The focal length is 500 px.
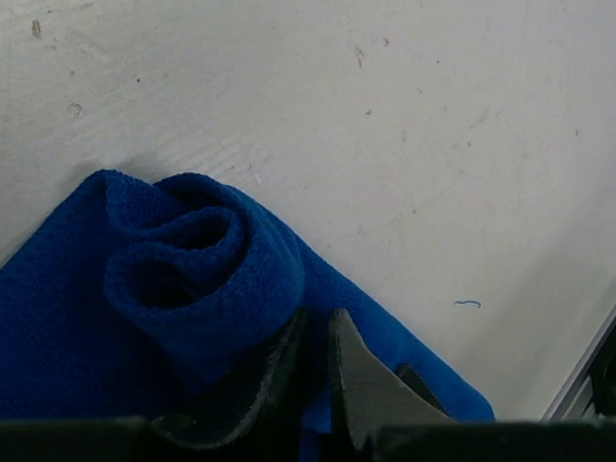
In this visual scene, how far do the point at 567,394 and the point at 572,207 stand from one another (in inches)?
5.30

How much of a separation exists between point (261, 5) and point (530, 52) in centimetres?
16.1

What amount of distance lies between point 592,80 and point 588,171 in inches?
2.25

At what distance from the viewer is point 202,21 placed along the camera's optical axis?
14.1 cm

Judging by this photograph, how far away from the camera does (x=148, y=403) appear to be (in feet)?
0.450

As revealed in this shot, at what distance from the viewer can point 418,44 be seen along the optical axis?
19.5cm

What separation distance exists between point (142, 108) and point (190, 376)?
0.233 feet

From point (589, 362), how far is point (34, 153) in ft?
1.238

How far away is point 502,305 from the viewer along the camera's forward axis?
26.6 centimetres

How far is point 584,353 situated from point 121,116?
0.356 meters

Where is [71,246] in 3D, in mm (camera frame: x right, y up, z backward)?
(-56, -4, -123)

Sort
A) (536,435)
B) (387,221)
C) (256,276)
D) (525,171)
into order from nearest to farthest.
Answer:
(536,435) < (256,276) < (387,221) < (525,171)

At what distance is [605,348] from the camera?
36.2cm

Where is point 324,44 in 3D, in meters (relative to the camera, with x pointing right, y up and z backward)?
(0.006, 0.062, -0.167)

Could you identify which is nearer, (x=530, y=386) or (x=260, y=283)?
(x=260, y=283)

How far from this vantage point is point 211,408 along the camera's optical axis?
8.0 centimetres

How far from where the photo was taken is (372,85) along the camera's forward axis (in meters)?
0.183

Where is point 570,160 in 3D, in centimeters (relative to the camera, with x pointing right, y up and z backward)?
(16.0, 4.3, -29.3)

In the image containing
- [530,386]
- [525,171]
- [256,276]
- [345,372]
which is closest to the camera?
[345,372]

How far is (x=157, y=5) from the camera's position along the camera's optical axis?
0.435 ft

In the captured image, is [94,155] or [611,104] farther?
[611,104]

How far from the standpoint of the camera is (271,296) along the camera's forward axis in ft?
0.389

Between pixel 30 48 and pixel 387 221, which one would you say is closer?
pixel 30 48
